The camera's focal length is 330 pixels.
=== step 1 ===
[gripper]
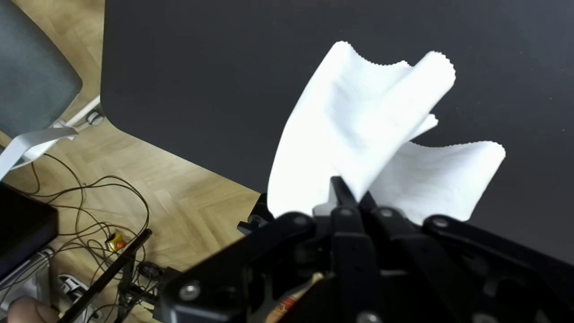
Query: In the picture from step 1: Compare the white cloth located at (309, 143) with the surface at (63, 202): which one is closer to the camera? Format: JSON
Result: {"value": "white cloth located at (309, 143)"}
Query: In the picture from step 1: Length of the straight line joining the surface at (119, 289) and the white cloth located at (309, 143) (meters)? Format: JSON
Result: {"value_m": 2.20}
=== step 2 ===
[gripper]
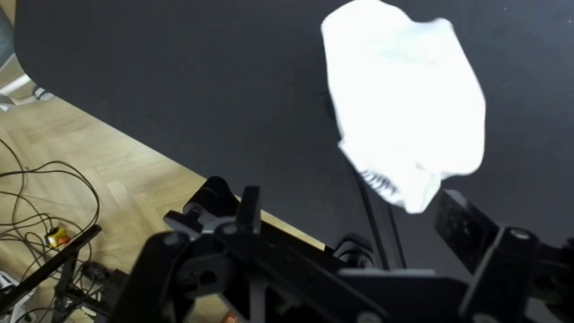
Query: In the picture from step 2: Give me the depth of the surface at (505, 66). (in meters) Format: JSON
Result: {"value_m": 0.37}
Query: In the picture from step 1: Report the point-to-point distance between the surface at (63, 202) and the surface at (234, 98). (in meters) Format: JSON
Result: {"value_m": 1.92}
